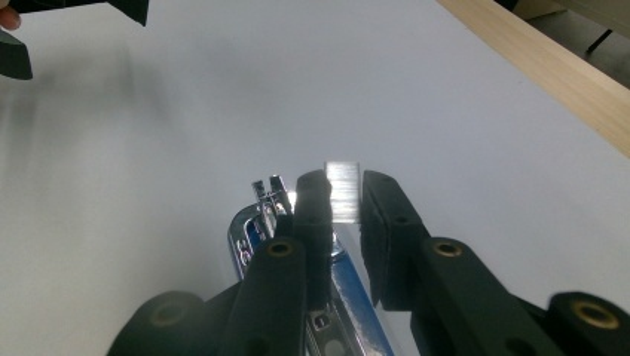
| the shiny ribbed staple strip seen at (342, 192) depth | 9.7 cm. |
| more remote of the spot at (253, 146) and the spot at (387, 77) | The spot at (387, 77). |
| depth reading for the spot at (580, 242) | 17.9 cm. |
